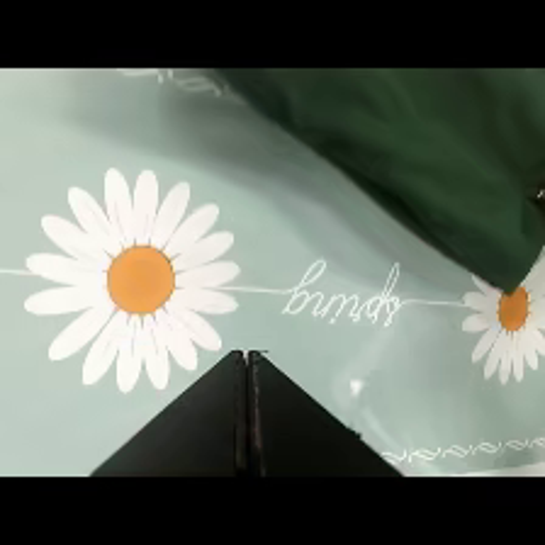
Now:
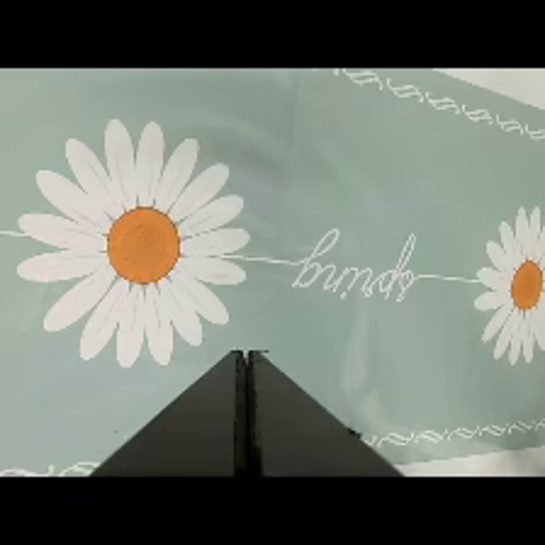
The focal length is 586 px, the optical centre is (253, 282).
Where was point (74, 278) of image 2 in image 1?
[76, 311]
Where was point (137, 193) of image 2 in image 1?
[134, 233]
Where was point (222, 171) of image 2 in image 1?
[213, 210]
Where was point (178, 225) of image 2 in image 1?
[173, 260]
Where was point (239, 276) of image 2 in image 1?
[231, 305]
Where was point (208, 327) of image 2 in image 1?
[202, 353]
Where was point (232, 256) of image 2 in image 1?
[223, 288]
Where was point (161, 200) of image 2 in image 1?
[156, 239]
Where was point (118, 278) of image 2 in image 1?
[117, 310]
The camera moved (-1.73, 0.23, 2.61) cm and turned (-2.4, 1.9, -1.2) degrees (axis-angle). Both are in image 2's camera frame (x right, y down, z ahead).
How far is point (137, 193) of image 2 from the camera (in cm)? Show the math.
In image 1: (134, 233)
Lens distortion: small
With the camera's turn undone = (134, 233) rotated by (2.4, -1.9, 1.2) degrees = (114, 205)
Parallax in x = 114 - 137 = -23 px
Pixels from centre = 114 - 253 = -139 px
Depth = (focal length · move right - pixels from centre · move ahead) / parallax = (586 · (-1.73) - (-139) · 2.61) / (-23) = (-1013.78 - (-362.79)) / (-23) = -650.99 / (-23) = 28.3 cm
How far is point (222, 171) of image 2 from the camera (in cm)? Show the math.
In image 1: (213, 210)
Lens distortion: small
With the camera's turn undone = (213, 210) rotated by (2.4, -1.9, 1.2) degrees = (195, 184)
Parallax in x = 195 - 222 = -27 px
Pixels from centre = 195 - 253 = -58 px
Depth = (focal length · move right - pixels from centre · move ahead) / parallax = (586 · (-1.73) - (-58) · 2.61) / (-27) = (-1013.78 - (-151.38)) / (-27) = -862.4 / (-27) = 31.9 cm
